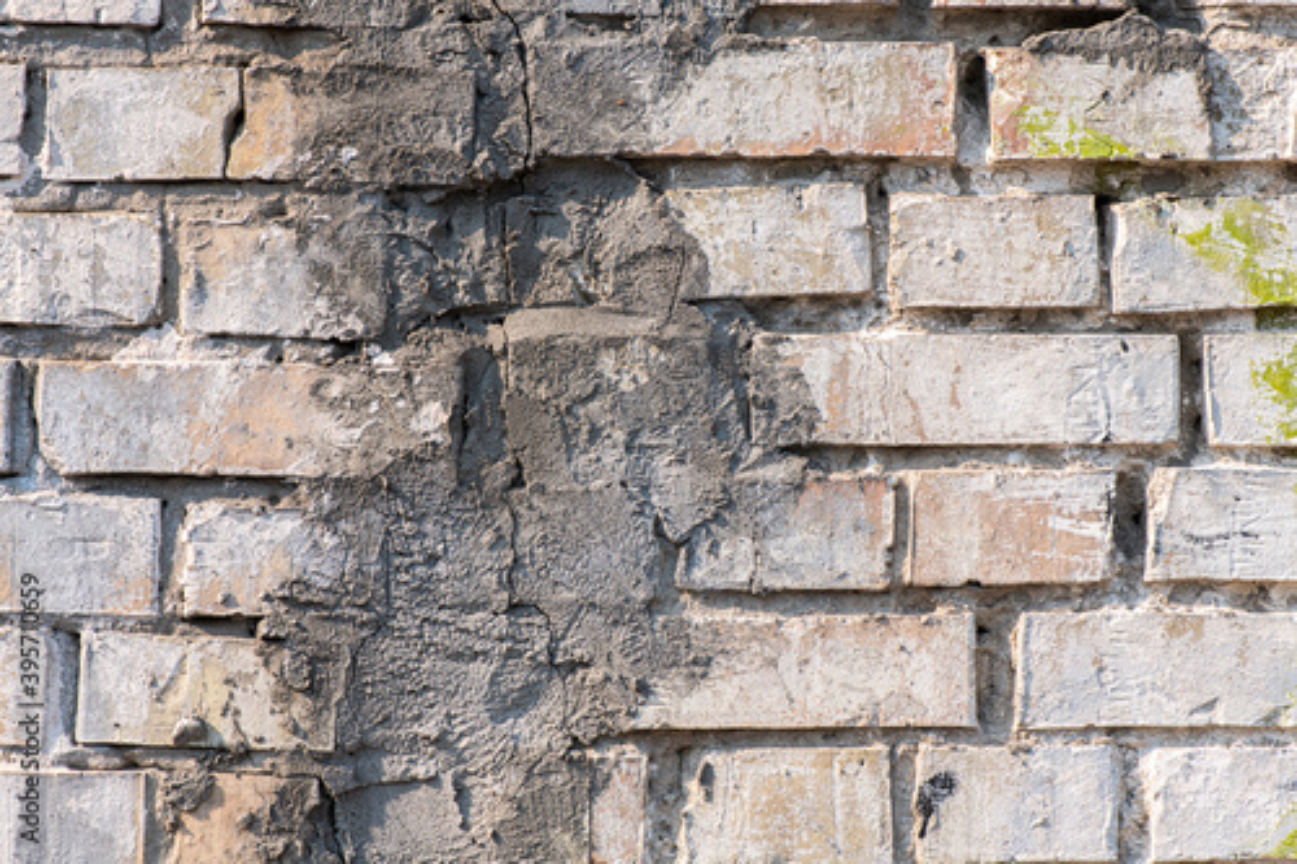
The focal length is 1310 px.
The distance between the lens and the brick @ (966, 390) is 77.0 cm.
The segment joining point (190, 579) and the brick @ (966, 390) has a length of 46.8 cm.
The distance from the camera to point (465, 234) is 78.0 cm.
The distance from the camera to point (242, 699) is 76.8 cm.
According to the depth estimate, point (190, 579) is 76.8 cm from the camera.
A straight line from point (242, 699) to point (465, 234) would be 30.3 cm long.
